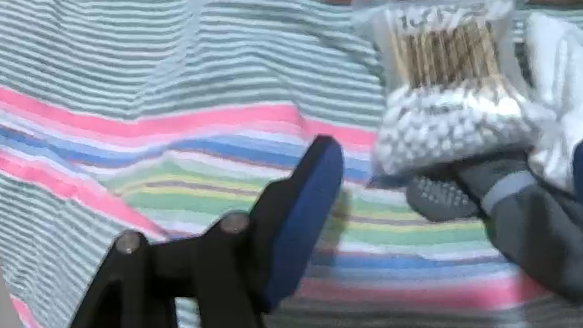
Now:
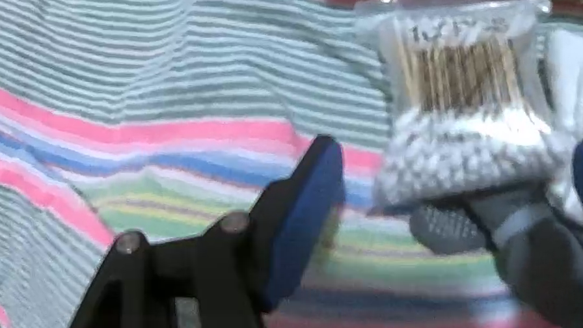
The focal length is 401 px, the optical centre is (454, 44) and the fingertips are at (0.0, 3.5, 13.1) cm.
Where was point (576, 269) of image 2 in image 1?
[560, 232]
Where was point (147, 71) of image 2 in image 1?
[162, 70]
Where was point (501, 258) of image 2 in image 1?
[491, 224]
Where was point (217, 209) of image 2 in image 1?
[233, 185]
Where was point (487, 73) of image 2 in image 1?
[468, 53]
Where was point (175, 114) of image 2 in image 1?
[189, 105]
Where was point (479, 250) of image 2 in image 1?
[471, 218]
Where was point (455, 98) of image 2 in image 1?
[440, 76]
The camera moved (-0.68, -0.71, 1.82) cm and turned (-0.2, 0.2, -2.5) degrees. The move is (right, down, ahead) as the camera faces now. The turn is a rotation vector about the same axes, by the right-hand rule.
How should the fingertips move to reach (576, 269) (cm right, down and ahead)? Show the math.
In image 1: (560, 232)
Lens distortion: too large to triangulate
Depth ≈ 12.7 cm
Right of the camera ≈ 4.6 cm
Down from the camera ≈ 8.4 cm
Offset = (right, down, depth) - fingertips = (4.6, 8.4, 12.7) - (0.0, 3.5, 13.1) = (4.6, 4.9, -0.4) cm
Is that point where the fingertips would close? no
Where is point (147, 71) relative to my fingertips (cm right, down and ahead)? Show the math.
In image 1: (162, 70)
Lens distortion: too large to triangulate
Depth ≈ 15.1 cm
Right of the camera ≈ -14.8 cm
Down from the camera ≈ 1.3 cm
Offset = (right, down, depth) - fingertips = (-14.8, 1.3, 15.1) - (0.0, 3.5, 13.1) = (-14.8, -2.2, 2.0) cm
Is that point where the fingertips would close? no
